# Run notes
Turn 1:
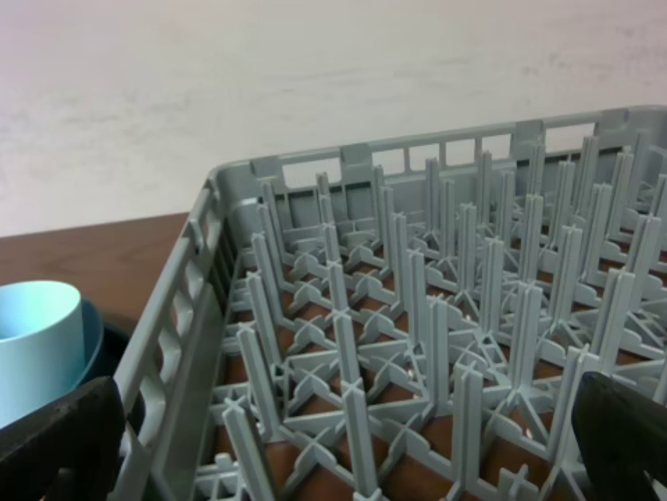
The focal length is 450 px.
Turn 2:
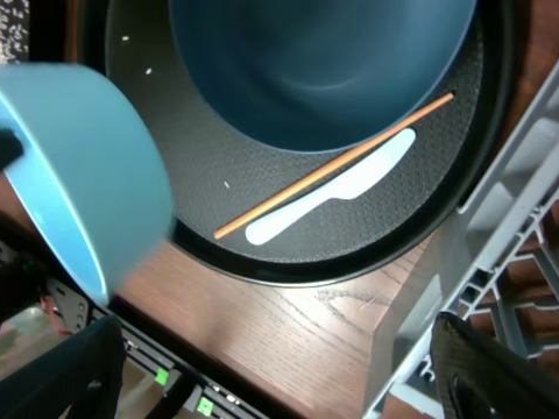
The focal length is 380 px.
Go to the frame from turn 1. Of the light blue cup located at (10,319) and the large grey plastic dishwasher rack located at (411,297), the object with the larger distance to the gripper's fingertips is the light blue cup.
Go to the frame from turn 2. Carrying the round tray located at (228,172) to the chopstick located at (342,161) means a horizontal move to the right in the frame.
